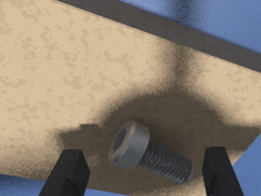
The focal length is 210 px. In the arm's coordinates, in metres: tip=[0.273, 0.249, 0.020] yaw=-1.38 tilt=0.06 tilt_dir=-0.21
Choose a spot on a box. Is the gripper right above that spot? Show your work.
Box: pixel (115, 81)
Where the gripper would land: (145, 156)
Error right in the picture ≈ -0.013 m
Error up in the picture ≈ 0.035 m
Picture right, in the arm's axes = (cos(yaw), sin(yaw)) = (cos(-1.38), sin(-1.38)) = (0.190, -0.982)
Picture up, in the arm's axes = (-sin(yaw), cos(yaw)) = (0.982, 0.190)
Move = error right × picture right + error up × picture up = -0.013 × (0.190, -0.982) + 0.035 × (0.982, 0.190) = (0.032, 0.019) m
New position = tip + move = (0.273, 0.249) + (0.032, 0.019) = (0.305, 0.268) m
Distance to move = √(0.032² + 0.019²) = 0.037 m
Lined up (within 0.02 m)? 0.037 ≥ 0.02, so no
